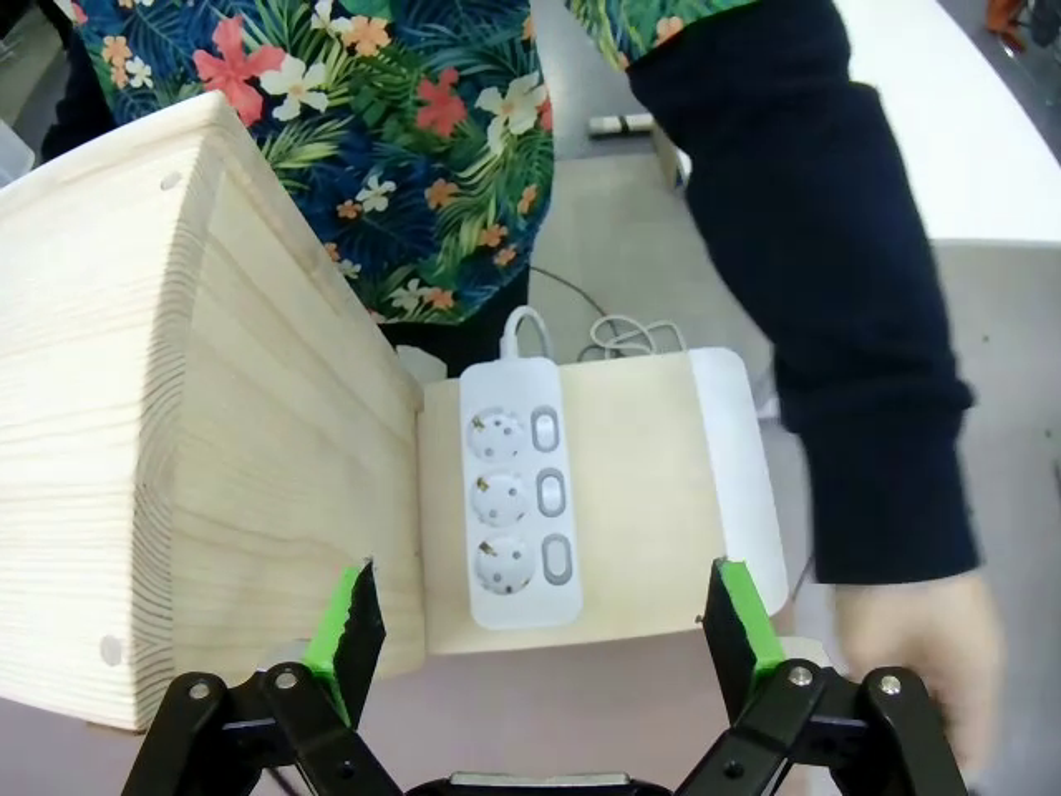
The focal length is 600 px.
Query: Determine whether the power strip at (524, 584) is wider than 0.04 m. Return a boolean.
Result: True
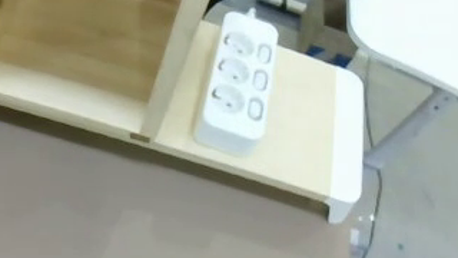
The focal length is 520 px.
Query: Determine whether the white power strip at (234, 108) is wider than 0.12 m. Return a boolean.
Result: False
